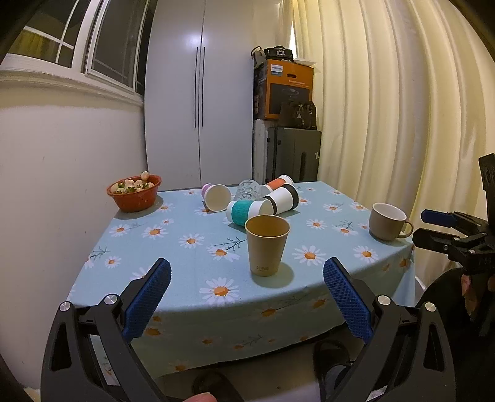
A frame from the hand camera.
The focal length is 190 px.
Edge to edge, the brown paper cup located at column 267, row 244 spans 2.2 inches.
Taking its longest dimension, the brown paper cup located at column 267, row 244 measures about 4.0 inches.
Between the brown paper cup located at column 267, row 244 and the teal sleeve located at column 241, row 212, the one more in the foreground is the brown paper cup.
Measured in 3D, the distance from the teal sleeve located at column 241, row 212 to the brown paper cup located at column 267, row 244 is 6.4 inches.
